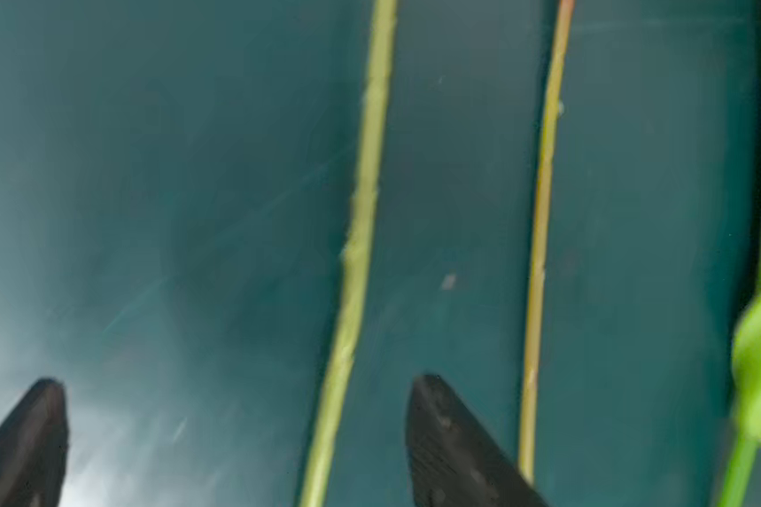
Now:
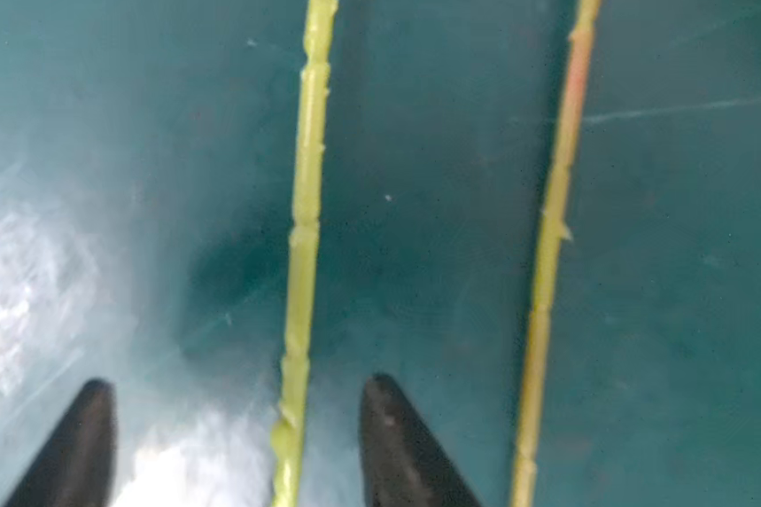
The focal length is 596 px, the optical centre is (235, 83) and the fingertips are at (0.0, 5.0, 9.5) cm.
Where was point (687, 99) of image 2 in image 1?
[632, 18]
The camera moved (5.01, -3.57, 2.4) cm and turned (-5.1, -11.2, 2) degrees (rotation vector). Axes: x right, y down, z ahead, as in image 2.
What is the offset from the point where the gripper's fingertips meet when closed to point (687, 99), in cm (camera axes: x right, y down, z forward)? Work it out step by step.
Same point in image 1: (632, 18)
Lens distortion: small
With the camera's turn undone = (632, 18) rotated by (5.1, 11.2, -2) degrees = (833, -72)
Parallax in y = -72 - 99 = -171 px
Pixels from centre = -72 - 83 = -155 px
Depth = (focal length * move down - pixels from centre * move ahead) / parallax = (596 * (-3.57) - (-155) * 2.4) / (-171) = (-2127.72 - (-372)) / (-171) = -1755.72 / (-171) = 10.3 cm
Right of the camera = (x - centre x) * depth / focal length = (687 - 235) * 10.3 / 596 = 7.8 cm
Down from the camera = (y - centre y) * depth / focal length = (99 - 83) * 10.3 / 596 = 0.3 cm
Offset = (right, down, depth) - fingertips = (7.8, 0.3, 10.3) - (0.0, 5.0, 9.5) = (7.8, -4.7, 0.8) cm
Between the fingers? no
